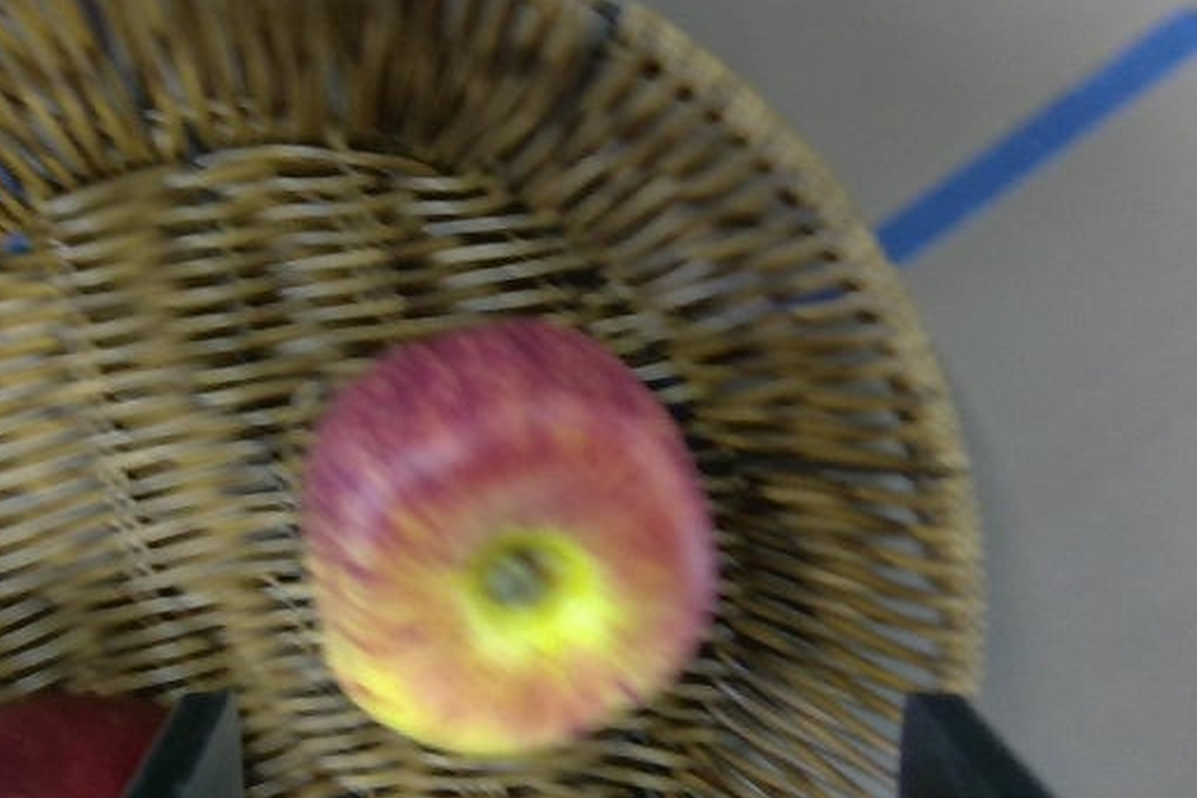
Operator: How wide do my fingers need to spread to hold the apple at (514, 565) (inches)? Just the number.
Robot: 2.4
